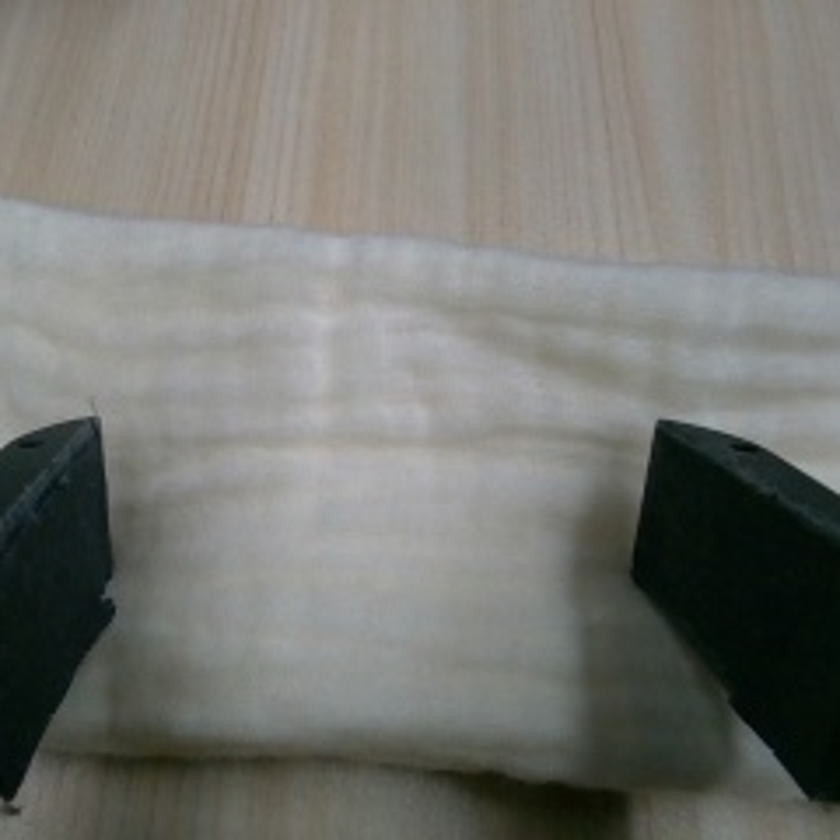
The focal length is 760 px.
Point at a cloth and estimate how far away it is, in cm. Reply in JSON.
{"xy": [376, 400], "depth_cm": 11.9}
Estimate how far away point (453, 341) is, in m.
0.124
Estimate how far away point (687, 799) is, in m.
0.099
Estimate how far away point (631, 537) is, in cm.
11.2
